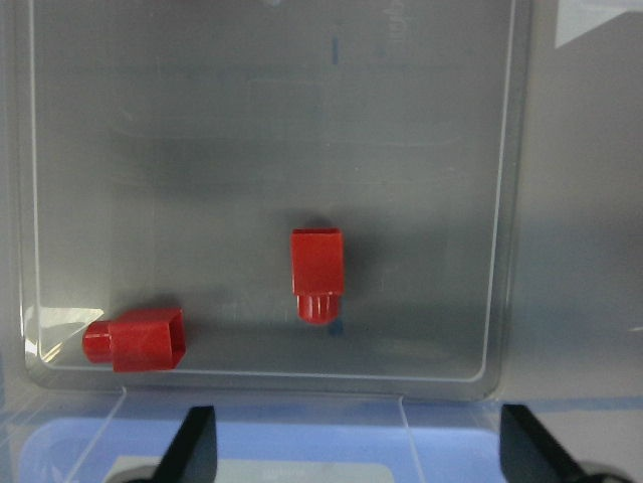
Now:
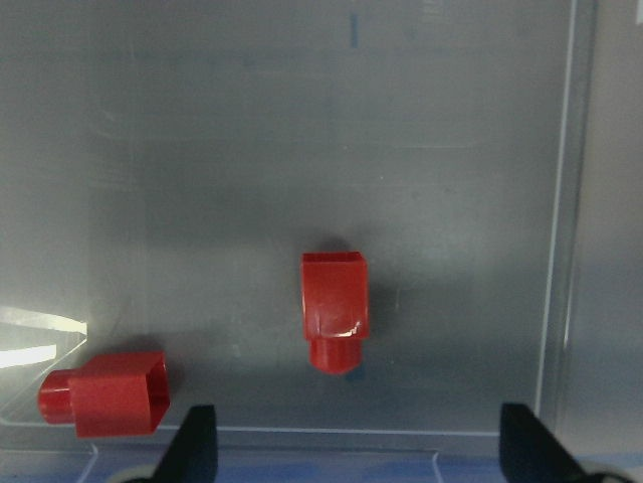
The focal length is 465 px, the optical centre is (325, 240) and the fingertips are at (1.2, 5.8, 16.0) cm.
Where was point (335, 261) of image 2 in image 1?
[318, 233]
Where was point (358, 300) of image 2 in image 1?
[336, 264]
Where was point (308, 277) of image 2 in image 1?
[297, 246]
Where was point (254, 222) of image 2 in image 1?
[253, 204]
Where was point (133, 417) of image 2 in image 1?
[158, 357]
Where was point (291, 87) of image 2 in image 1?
[284, 95]
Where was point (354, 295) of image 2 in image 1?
[333, 260]
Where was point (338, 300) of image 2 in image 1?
[321, 264]
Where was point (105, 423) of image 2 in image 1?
[137, 361]
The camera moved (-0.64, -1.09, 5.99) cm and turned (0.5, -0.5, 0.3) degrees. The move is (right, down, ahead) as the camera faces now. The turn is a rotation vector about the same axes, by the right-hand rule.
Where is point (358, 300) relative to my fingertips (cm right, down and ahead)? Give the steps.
Match in image 1: (336, 264)
Lens distortion: small
Corrected for the turn = (336, 264) rotated by (-0.5, 0.5, -0.3) degrees = (340, 268)
Disparity in y = 268 - 300 = -32 px
Pixels from centre = 268 - 240 = 28 px
Depth = (focal length * move down - pixels from centre * move ahead) / disparity = (465 * (-1.09) - 28 * 5.99) / (-32) = (-506.85 - 167.72) / (-32) = -674.57 / (-32) = 21.1 cm
Right of the camera = (x - centre x) * depth / focal length = (358 - 325) * 21.1 / 465 = 1.5 cm
Down from the camera = (y - centre y) * depth / focal length = (300 - 240) * 21.1 / 465 = 2.7 cm
Offset = (right, down, depth) - fingertips = (1.5, 2.7, 21.1) - (1.2, 5.8, 16.0) = (0.3, -3.1, 5.1) cm
Between the fingers? no
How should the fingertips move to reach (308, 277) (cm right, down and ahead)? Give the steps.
Match in image 1: (297, 246)
Lens distortion: small
Corrected for the turn = (297, 246) rotated by (-0.5, 0.5, -0.3) degrees = (301, 250)
Disparity in y = 250 - 277 = -27 px
Pixels from centre = 250 - 240 = 10 px
Depth = (focal length * move down - pixels from centre * move ahead) / disparity = (465 * (-1.09) - 10 * 5.99) / (-27) = (-506.85 - 59.9) / (-27) = -566.75 / (-27) = 21.0 cm
Right of the camera = (x - centre x) * depth / focal length = (308 - 325) * 21.0 / 465 = -0.8 cm
Down from the camera = (y - centre y) * depth / focal length = (277 - 240) * 21.0 / 465 = 1.7 cm
Offset = (right, down, depth) - fingertips = (-0.8, 1.7, 21.0) - (1.2, 5.8, 16.0) = (-2.0, -4.1, 5.0) cm
Between the fingers? no
